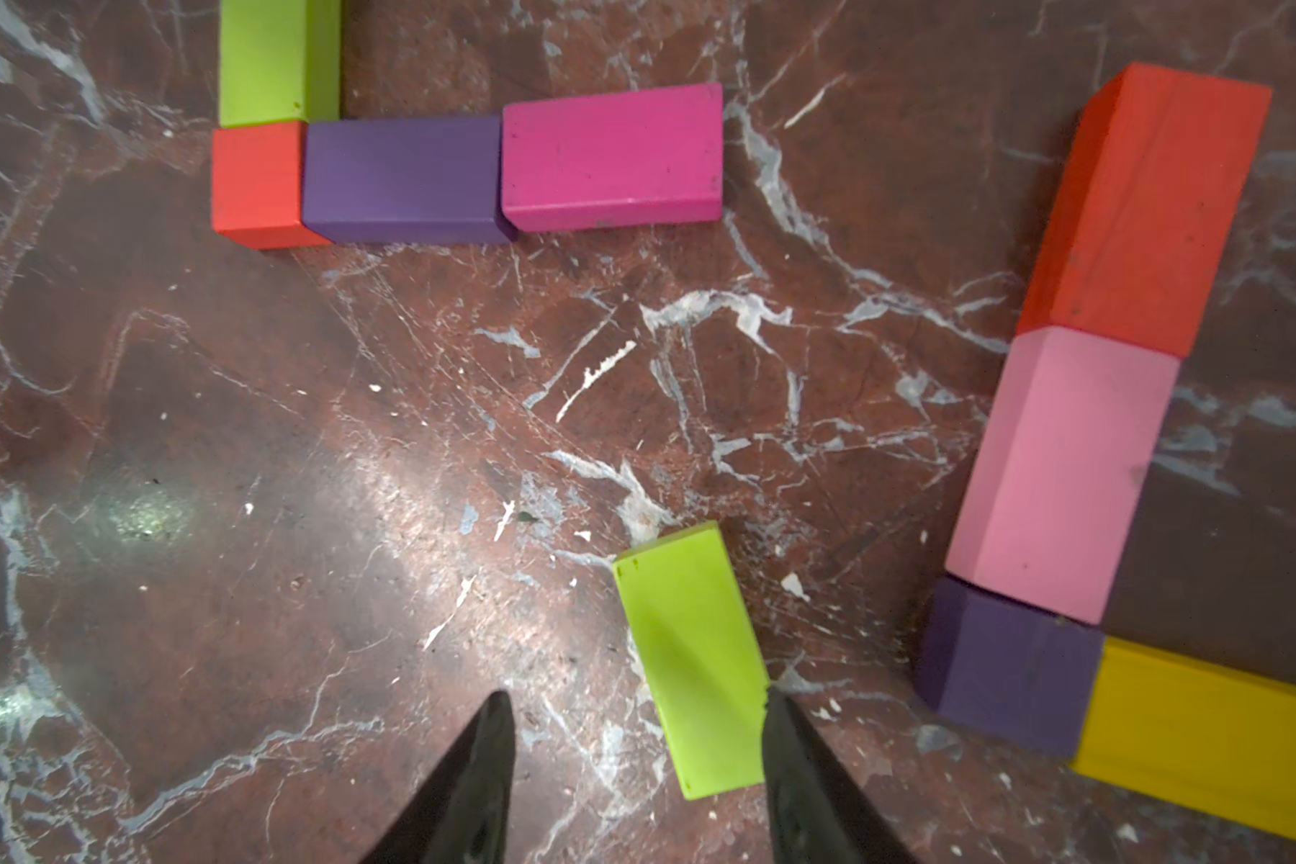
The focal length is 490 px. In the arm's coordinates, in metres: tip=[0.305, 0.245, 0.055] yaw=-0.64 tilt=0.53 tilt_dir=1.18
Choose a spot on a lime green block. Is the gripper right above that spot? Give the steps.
Lime green block: at (676, 583)
Going straight down, the gripper lands at: (654, 648)
Error right in the picture ≈ 0.005 m
Error up in the picture ≈ 0.016 m
Picture right, in the arm's axes = (cos(yaw), sin(yaw)) = (cos(-0.64), sin(-0.64)) = (0.802, -0.597)
Picture up, in the arm's axes = (-sin(yaw), cos(yaw)) = (0.597, 0.802)
Move = error right * picture right + error up * picture up = 0.005 * (0.802, -0.597) + 0.016 * (0.597, 0.802) = (0.014, 0.010) m
Target = tip + move = (0.305, 0.245) + (0.014, 0.010) = (0.319, 0.255) m
Distance to move = sqrt(0.014^2 + 0.010^2) = 0.017 m
Lined up (within 0.02 m)? 0.017 < 0.02, so yes
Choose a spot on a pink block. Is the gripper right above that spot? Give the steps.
Pink block: at (604, 160)
Going straight down, the gripper lands at: (654, 648)
Error right in the picture ≈ -0.014 m
Error up in the picture ≈ 0.121 m
Picture right, in the arm's axes = (cos(yaw), sin(yaw)) = (cos(-0.64), sin(-0.64)) = (0.802, -0.597)
Picture up, in the arm's axes = (-sin(yaw), cos(yaw)) = (0.597, 0.802)
Move = error right * picture right + error up * picture up = -0.014 * (0.802, -0.597) + 0.121 * (0.597, 0.802) = (0.061, 0.105) m
Target = tip + move = (0.305, 0.245) + (0.061, 0.105) = (0.366, 0.350) m
Distance to move = sqrt(0.061^2 + 0.105^2) = 0.121 m
Lined up (within 0.02 m)? 0.121 >= 0.02, so no
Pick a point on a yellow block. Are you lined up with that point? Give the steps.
Yellow block: at (1204, 736)
Going straight down, the gripper lands at: (654, 648)
Error right in the picture ≈ 0.126 m
Error up in the picture ≈ -0.012 m
Picture right, in the arm's axes = (cos(yaw), sin(yaw)) = (cos(-0.64), sin(-0.64)) = (0.802, -0.597)
Picture up, in the arm's axes = (-sin(yaw), cos(yaw)) = (0.597, 0.802)
Move = error right * picture right + error up * picture up = 0.126 * (0.802, -0.597) + (-0.012) * (0.597, 0.802) = (0.094, -0.085) m
Target = tip + move = (0.305, 0.245) + (0.094, -0.085) = (0.399, 0.160) m
Distance to move = sqrt(0.094^2 + (-0.085)^2) = 0.127 m
Lined up (within 0.02 m)? 0.127 >= 0.02, so no
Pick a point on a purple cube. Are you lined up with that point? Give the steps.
Purple cube: at (402, 181)
Going straight down, the gripper lands at: (654, 648)
Error right in the picture ≈ -0.073 m
Error up in the picture ≈ 0.119 m
Picture right, in the arm's axes = (cos(yaw), sin(yaw)) = (cos(-0.64), sin(-0.64)) = (0.802, -0.597)
Picture up, in the arm's axes = (-sin(yaw), cos(yaw)) = (0.597, 0.802)
Move = error right * picture right + error up * picture up = -0.073 * (0.802, -0.597) + 0.119 * (0.597, 0.802) = (0.012, 0.139) m
Target = tip + move = (0.305, 0.245) + (0.012, 0.139) = (0.317, 0.384) m
Distance to move = sqrt(0.012^2 + 0.139^2) = 0.140 m
Lined up (within 0.02 m)? 0.140 >= 0.02, so no
